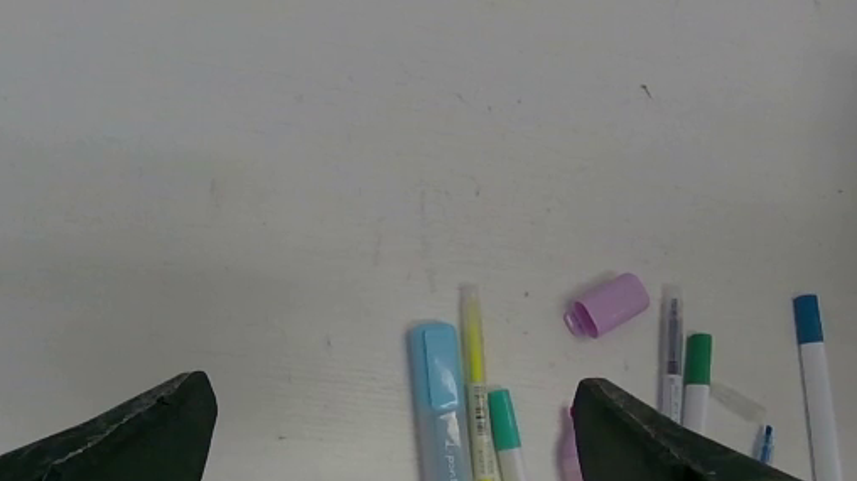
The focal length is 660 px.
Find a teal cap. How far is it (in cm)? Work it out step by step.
Position in the image: (503, 421)
Edges: (498, 391), (508, 447)
Span in the image = √((508 - 498)² + (447 - 391)²) = 57 px
Actual span ≈ 2.9 cm
Depth = focal length × actual span / span in the image = 660 × 2.9 / 57 = 33.6 cm
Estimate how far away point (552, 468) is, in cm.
34.6
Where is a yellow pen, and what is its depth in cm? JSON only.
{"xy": [485, 466], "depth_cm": 33.2}
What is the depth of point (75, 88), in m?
0.332
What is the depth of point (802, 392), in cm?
39.4
